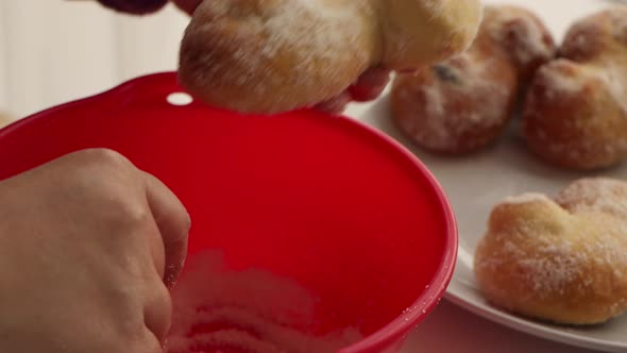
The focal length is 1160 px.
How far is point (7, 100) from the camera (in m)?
0.709
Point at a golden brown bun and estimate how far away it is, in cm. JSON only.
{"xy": [472, 85], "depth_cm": 63.5}
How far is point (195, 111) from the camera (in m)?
0.513
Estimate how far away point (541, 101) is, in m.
0.634
